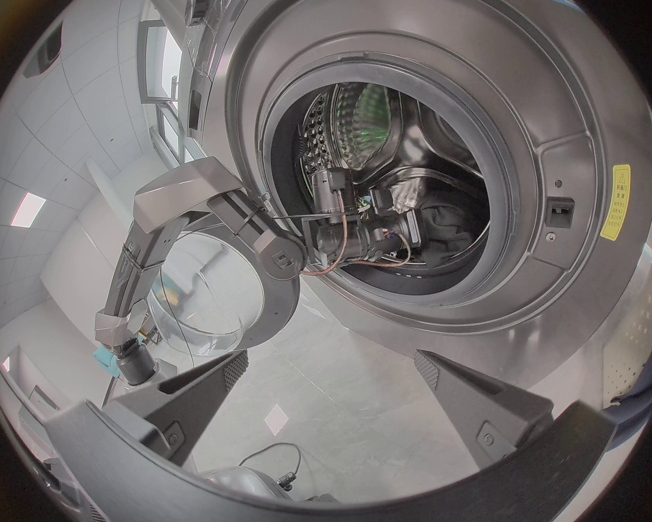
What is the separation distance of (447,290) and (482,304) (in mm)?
45

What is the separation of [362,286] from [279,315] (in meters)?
0.226

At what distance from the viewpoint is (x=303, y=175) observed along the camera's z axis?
1.029 ft

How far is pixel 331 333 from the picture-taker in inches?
26.58

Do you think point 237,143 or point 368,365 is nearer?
point 237,143

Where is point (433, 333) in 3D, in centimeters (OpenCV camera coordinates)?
(18.7, 12.6, 26.9)

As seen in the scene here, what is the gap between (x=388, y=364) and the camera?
47.7 cm

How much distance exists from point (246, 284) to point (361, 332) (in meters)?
0.381

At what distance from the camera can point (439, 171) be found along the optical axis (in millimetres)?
334

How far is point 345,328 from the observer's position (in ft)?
2.164

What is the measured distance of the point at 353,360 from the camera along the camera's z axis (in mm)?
544

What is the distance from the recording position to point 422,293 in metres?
0.234

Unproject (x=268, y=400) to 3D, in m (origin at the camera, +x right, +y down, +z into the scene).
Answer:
(-0.221, 0.536, 0.558)

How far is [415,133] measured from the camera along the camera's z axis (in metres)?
0.301

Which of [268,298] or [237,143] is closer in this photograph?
[237,143]

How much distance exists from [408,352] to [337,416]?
28.3 centimetres
